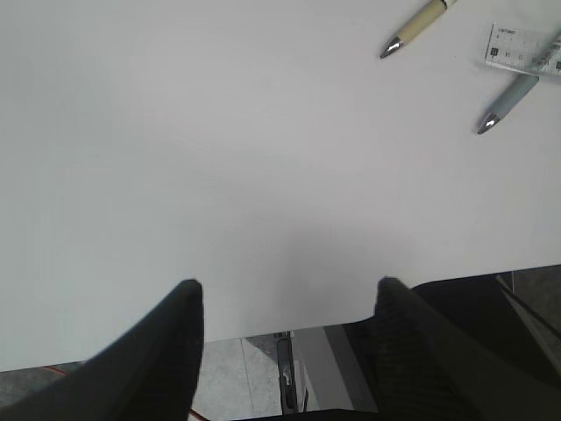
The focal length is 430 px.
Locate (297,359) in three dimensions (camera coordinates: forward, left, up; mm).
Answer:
(977, -38, -364)

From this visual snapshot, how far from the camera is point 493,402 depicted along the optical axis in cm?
6.5

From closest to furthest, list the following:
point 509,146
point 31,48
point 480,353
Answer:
point 480,353, point 31,48, point 509,146

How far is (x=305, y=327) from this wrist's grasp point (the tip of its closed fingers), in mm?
231

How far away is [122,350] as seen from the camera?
8.2cm

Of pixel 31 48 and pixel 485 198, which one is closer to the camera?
pixel 31 48

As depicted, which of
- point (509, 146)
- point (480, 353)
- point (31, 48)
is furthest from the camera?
point (509, 146)

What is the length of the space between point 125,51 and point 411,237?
251mm

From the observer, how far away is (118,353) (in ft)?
0.268

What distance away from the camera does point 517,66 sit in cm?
31.9

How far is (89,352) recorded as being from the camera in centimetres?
33.4

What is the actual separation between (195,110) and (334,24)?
11.7 centimetres

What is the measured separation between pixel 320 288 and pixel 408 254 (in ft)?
0.240

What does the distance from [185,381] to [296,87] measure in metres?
0.249

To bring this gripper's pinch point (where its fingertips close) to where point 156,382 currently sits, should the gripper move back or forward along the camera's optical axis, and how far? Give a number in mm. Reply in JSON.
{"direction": "back", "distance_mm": 39}

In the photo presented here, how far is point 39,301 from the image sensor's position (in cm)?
32.7

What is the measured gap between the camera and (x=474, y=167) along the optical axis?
330 mm

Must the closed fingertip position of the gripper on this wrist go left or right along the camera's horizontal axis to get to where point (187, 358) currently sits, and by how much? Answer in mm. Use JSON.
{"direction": "left", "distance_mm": 24}

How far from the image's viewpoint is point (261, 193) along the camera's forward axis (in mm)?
324

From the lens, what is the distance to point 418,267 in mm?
338

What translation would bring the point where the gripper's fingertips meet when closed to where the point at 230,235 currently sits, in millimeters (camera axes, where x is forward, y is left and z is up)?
(206, 41, 3)

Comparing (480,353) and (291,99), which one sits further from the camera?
(291,99)

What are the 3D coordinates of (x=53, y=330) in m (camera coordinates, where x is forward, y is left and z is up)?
(0.330, 0.172, -0.101)

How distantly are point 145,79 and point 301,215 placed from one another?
0.150 meters

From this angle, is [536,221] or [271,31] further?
[536,221]

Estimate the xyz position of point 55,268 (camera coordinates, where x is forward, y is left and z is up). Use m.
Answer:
(0.324, 0.168, -0.053)

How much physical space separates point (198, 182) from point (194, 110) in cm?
5.3
